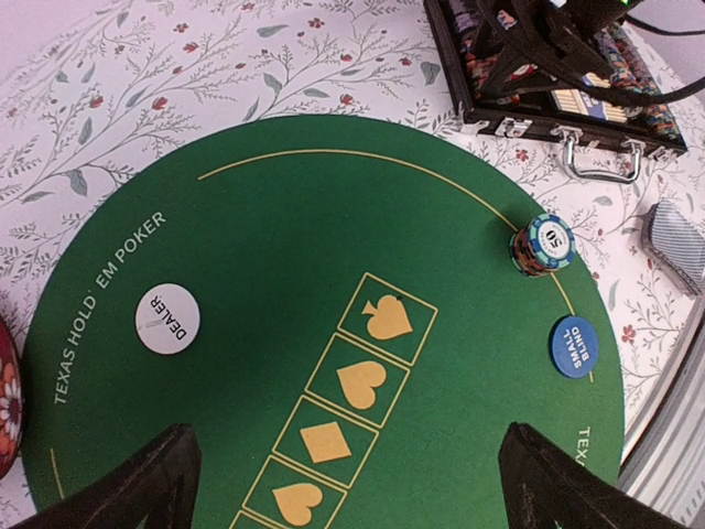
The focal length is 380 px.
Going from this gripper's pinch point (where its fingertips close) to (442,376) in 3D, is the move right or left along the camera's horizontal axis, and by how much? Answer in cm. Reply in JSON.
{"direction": "right", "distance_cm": 6.1}

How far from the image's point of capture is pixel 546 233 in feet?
0.771

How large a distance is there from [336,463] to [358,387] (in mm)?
52

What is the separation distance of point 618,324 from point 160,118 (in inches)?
16.80

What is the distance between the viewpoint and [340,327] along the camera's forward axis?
0.782ft

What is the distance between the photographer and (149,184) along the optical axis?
10.11 inches

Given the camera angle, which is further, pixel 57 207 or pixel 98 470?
pixel 57 207

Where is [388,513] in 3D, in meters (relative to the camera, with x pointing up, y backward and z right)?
(-0.164, -0.205, 0.025)

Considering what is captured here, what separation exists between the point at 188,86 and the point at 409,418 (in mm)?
319

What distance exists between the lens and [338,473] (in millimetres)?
211

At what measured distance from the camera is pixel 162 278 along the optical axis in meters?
0.237

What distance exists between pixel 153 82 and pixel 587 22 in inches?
13.83

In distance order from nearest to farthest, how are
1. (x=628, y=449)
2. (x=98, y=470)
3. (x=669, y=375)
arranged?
1. (x=98, y=470)
2. (x=628, y=449)
3. (x=669, y=375)

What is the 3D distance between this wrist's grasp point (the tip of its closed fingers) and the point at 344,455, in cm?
14.1

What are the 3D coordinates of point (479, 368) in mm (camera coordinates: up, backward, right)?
(-74, -238, 89)

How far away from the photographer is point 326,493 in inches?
8.12

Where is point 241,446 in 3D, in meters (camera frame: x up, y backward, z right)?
(-0.118, -0.210, -0.068)

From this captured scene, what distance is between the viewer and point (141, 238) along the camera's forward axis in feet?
0.799

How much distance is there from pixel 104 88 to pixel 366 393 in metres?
0.356

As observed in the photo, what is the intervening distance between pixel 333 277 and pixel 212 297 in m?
0.082

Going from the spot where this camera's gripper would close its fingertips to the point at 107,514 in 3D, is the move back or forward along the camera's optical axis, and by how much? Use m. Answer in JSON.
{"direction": "back", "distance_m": 0.044}

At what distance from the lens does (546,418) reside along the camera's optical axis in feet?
0.756

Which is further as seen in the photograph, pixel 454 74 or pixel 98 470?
pixel 454 74

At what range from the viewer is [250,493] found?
20.2cm

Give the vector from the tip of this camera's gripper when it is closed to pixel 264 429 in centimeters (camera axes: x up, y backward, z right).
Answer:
(-5.4, -12.2, -5.3)

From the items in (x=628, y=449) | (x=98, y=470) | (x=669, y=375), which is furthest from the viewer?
(x=669, y=375)

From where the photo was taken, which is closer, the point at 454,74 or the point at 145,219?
the point at 145,219
